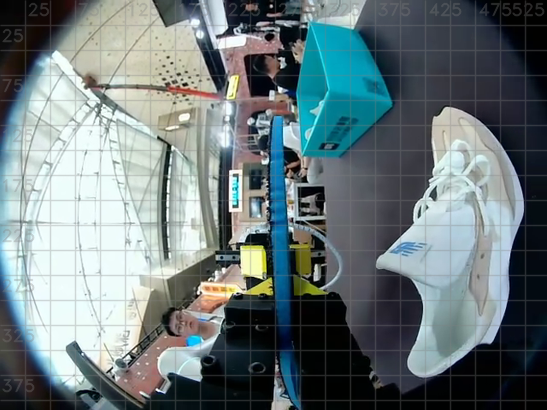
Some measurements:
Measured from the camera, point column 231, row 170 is 7.0 meters away.
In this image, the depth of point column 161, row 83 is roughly 3.9 meters.
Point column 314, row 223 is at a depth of 2.8 meters.
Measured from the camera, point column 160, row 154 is 5.4 meters away.
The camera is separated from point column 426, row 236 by 0.1 meters.
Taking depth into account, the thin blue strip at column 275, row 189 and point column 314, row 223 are 2.8 meters apart.
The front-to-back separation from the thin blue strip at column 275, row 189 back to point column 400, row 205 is 0.2 meters.
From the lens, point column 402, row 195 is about 0.3 meters away.
